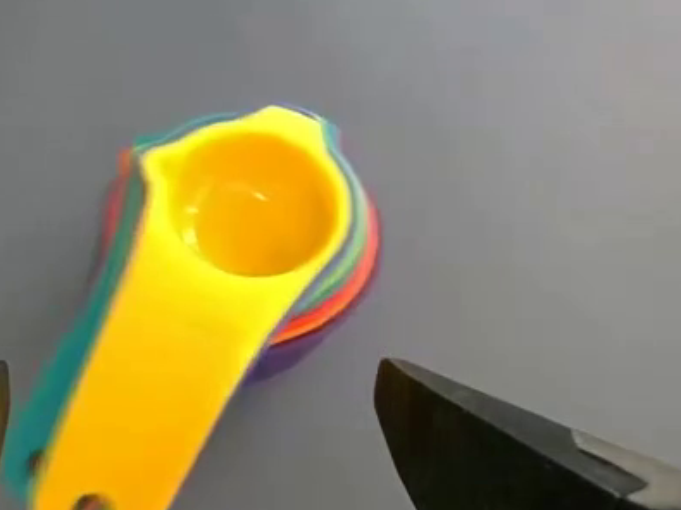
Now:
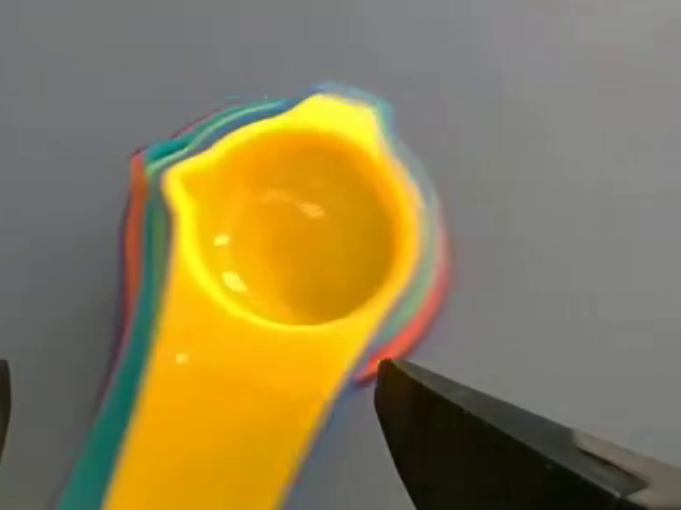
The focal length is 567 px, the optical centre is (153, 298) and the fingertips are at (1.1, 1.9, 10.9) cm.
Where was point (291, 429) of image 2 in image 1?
[234, 358]
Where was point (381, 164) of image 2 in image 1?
[319, 160]
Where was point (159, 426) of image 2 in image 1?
[117, 350]
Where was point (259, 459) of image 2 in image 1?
[205, 379]
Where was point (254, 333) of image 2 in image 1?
[207, 278]
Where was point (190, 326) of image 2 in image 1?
[154, 269]
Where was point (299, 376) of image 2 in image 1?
[242, 315]
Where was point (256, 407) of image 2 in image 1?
[206, 337]
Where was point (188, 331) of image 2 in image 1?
[152, 273]
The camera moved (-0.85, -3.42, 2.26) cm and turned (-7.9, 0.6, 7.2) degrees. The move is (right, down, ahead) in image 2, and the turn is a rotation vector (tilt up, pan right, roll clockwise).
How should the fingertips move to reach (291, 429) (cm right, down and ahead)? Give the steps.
In image 1: (234, 358)
Lens distortion: small
Corrected for the turn = (234, 358) rotated by (7.9, -0.6, -7.2) degrees = (230, 270)
Shift in y = 270 - 429 = -159 px
Pixels from centre = 270 - 298 = -28 px
Depth = (focal length * move down - pixels from centre * move ahead) / shift = (567 * (-3.42) - (-28) * 2.26) / (-159) = (-1939.14 - (-63.28)) / (-159) = -1875.86 / (-159) = 11.8 cm
Right of the camera = (x - centre x) * depth / focal length = (291 - 153) * 11.8 / 567 = 2.9 cm
Down from the camera = (y - centre y) * depth / focal length = (429 - 298) * 11.8 / 567 = 2.7 cm
Offset = (right, down, depth) - fingertips = (2.9, 2.7, 11.8) - (1.1, 1.9, 10.9) = (1.8, 0.8, 0.9) cm
Between the fingers? maybe
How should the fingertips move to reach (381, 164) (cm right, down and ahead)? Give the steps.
In image 1: (319, 160)
Lens distortion: small
Corrected for the turn = (319, 160) rotated by (7.9, -0.6, -7.2) degrees = (296, 54)
Shift in y = 54 - 164 = -110 px
Pixels from centre = 54 - 298 = -244 px
Depth = (focal length * move down - pixels from centre * move ahead) / shift = (567 * (-3.42) - (-244) * 2.26) / (-110) = (-1939.14 - (-551.44)) / (-110) = -1387.7 / (-110) = 12.6 cm
Right of the camera = (x - centre x) * depth / focal length = (381 - 153) * 12.6 / 567 = 5.1 cm
Down from the camera = (y - centre y) * depth / focal length = (164 - 298) * 12.6 / 567 = -3.0 cm
Offset = (right, down, depth) - fingertips = (5.1, -3.0, 12.6) - (1.1, 1.9, 10.9) = (4.0, -4.9, 1.7) cm
Between the fingers? no
